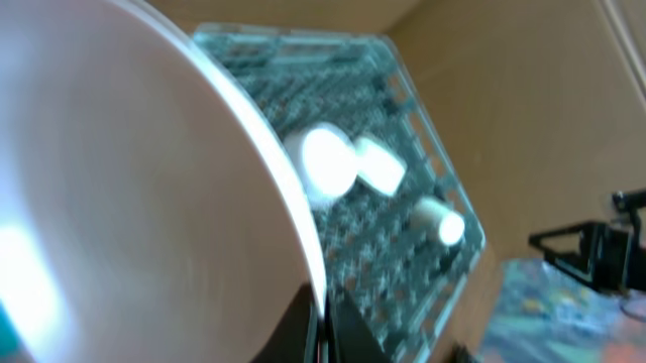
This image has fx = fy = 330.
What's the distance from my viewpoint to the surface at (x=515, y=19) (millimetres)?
Approximately 786 mm.

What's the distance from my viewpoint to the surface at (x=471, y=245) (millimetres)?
Approximately 692 mm.

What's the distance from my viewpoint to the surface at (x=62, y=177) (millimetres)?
Approximately 136 mm.

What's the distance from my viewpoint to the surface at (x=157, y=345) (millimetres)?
Approximately 140 mm.

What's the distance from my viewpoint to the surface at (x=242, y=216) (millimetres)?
Approximately 105 mm.

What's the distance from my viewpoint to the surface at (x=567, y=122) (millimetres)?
Approximately 788 mm.

